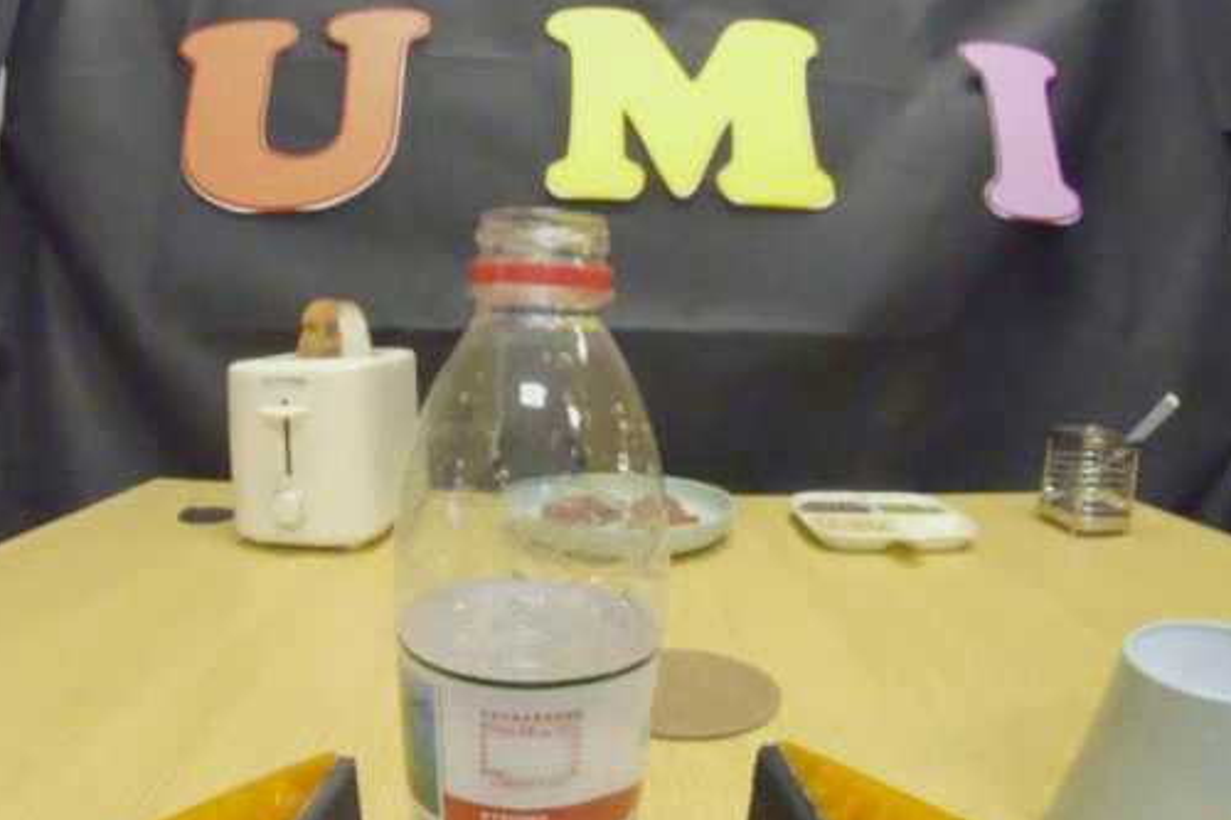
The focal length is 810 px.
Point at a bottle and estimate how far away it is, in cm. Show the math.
Location: (525, 550)
Opposite edges: (400, 598), (663, 598)
Size in the image = 663 - 400 = 263 px
Real size ≈ 5.6 cm
Distance from the camera = focal length * real size / size in the image = 810 * 5.6 / 263 = 17.2 cm
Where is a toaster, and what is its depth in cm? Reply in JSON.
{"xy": [318, 410], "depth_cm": 59.4}
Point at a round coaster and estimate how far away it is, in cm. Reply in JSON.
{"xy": [712, 693], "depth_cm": 40.9}
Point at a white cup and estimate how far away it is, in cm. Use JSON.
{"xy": [1173, 771], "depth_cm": 18.8}
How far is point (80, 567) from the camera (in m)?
0.525
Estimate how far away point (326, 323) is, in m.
0.656
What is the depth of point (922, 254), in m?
0.871
